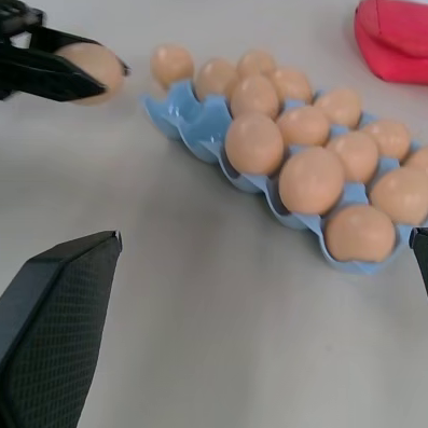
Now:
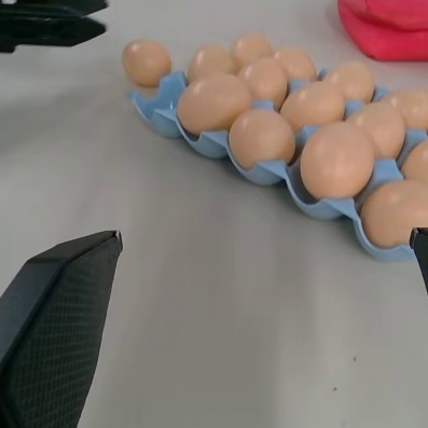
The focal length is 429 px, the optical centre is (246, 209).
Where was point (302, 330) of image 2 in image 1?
[259, 324]
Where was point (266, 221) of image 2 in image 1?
[246, 226]
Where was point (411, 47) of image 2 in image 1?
[413, 73]
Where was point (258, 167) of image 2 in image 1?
[243, 178]
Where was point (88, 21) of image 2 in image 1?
moved
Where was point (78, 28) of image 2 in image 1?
moved
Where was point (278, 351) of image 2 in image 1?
[235, 340]
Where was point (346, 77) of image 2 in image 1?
[339, 100]
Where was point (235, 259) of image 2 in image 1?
[213, 257]
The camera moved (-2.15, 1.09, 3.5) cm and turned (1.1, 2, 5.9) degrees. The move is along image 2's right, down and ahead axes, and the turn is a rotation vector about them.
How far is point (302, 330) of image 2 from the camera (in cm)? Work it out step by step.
In image 1: (259, 324)
Lens distortion: small
Without the rotation = (259, 324) rotated by (-1.1, -2, -5.9) degrees = (256, 332)
Disparity in x = 256 - 302 = -46 px
Pixels from centre = 256 - 246 = 10 px
Depth = (focal length × move right - pixels from centre × move ahead) / disparity = (429 × (-2.15) - 10 × 3.5) / (-46) = (-922.35 - 35) / (-46) = -957.35 / (-46) = 20.8 cm
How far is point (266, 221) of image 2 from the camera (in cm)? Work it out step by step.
In image 1: (246, 226)
Lens distortion: small
Without the rotation = (246, 226) rotated by (-1.1, -2, -5.9) degrees = (233, 235)
Disparity in x = 233 - 266 = -33 px
Pixels from centre = 233 - 246 = -13 px
Depth = (focal length × move right - pixels from centre × move ahead) / disparity = (429 × (-2.15) - (-13) × 3.5) / (-33) = (-922.35 - (-45.5)) / (-33) = -876.85 / (-33) = 26.6 cm
